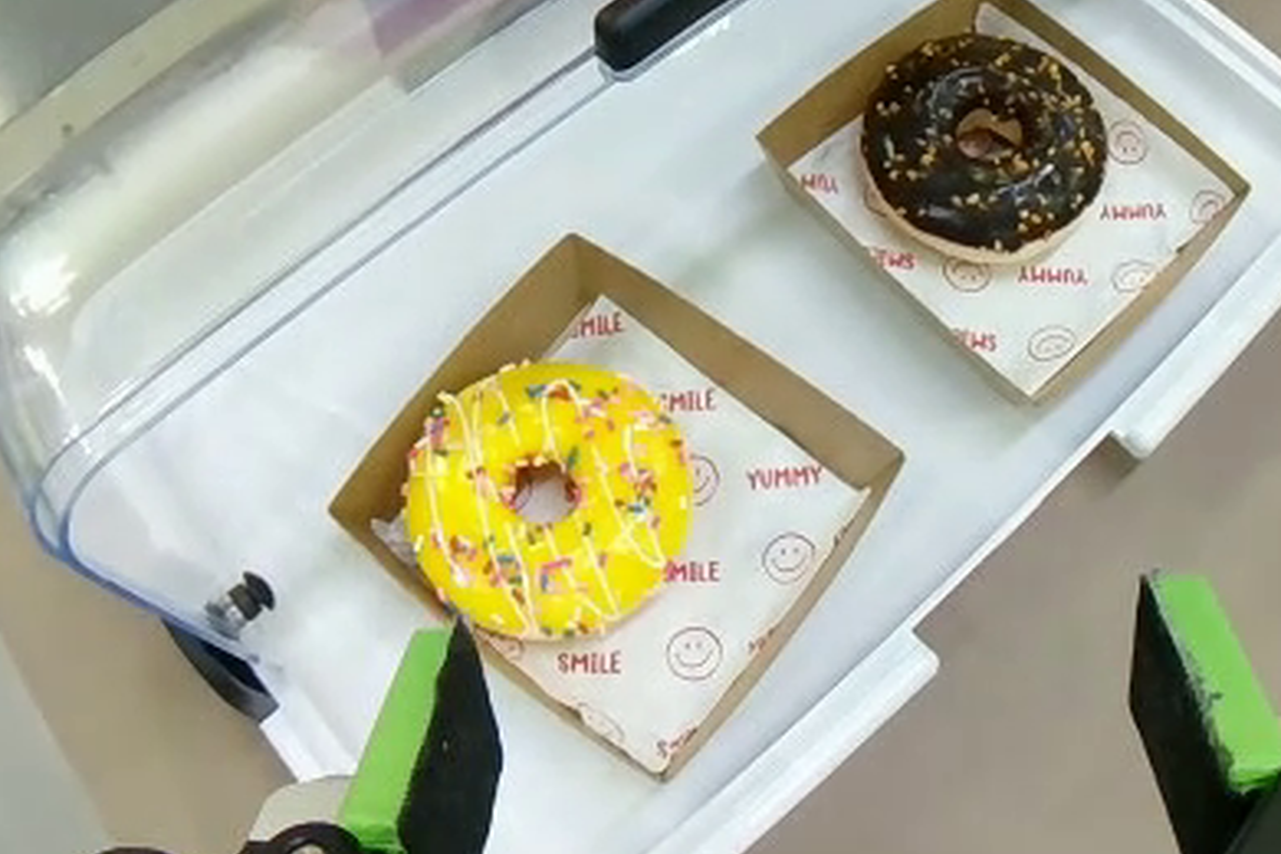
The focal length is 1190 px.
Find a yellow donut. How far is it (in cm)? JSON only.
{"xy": [520, 576], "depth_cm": 35.2}
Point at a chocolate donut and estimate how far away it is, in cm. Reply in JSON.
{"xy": [980, 133], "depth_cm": 43.8}
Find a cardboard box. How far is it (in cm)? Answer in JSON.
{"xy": [576, 270], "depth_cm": 41.2}
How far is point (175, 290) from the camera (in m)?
0.250
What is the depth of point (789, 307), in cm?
43.2
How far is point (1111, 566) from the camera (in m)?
0.395
